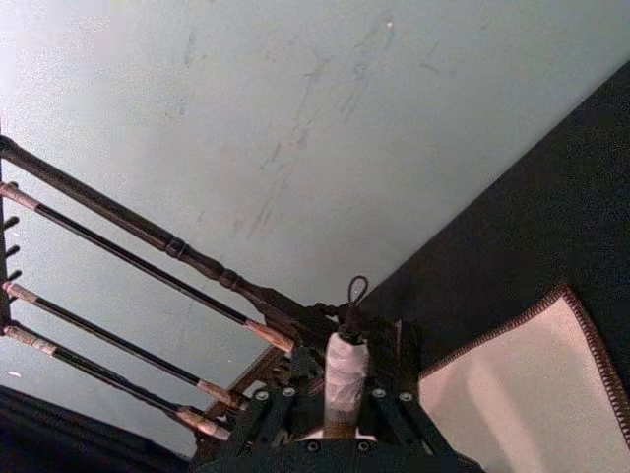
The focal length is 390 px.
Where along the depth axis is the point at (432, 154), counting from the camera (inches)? 13.7 inches
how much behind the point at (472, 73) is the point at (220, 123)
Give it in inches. 2.8 inches
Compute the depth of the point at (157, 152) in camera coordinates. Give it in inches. 16.0 inches
